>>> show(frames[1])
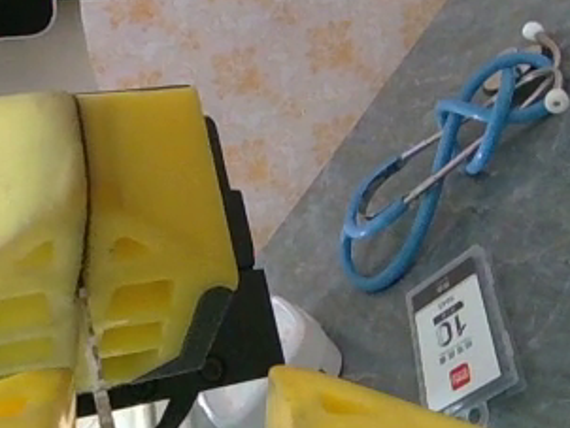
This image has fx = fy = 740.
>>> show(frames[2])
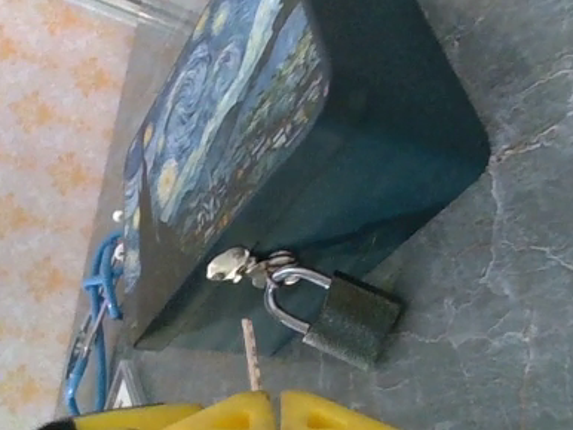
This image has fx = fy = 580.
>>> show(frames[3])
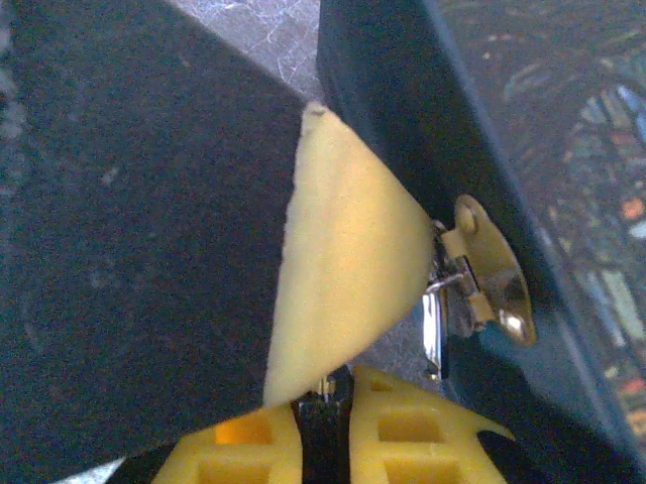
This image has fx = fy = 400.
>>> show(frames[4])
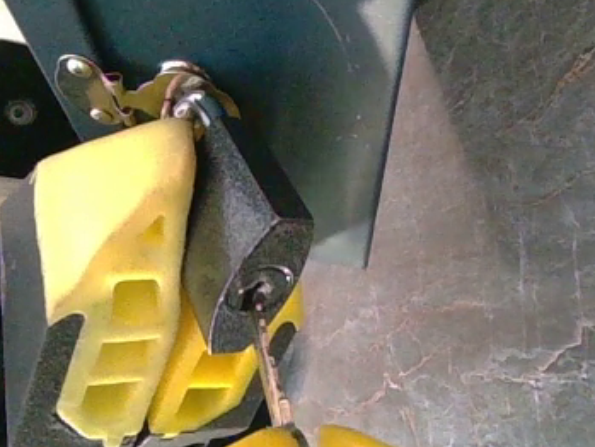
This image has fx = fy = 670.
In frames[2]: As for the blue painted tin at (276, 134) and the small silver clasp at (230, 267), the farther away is the small silver clasp.
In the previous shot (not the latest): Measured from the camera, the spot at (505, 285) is 56mm away.
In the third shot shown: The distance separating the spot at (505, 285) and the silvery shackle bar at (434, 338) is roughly 28mm.
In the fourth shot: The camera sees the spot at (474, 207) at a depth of 207mm.
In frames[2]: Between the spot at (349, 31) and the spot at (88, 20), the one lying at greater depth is the spot at (88, 20).
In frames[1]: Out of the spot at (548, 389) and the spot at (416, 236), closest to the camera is the spot at (548, 389).
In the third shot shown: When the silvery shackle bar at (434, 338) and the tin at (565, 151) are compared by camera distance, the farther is the silvery shackle bar.
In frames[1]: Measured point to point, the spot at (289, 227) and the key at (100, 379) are 535mm apart.
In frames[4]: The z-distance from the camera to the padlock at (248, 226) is 106mm.
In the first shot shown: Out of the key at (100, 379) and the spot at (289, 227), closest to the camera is the key at (100, 379).
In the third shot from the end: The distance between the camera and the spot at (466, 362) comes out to 196mm.
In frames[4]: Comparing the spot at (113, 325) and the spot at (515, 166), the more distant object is the spot at (515, 166).
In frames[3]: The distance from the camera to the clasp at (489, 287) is 61mm.
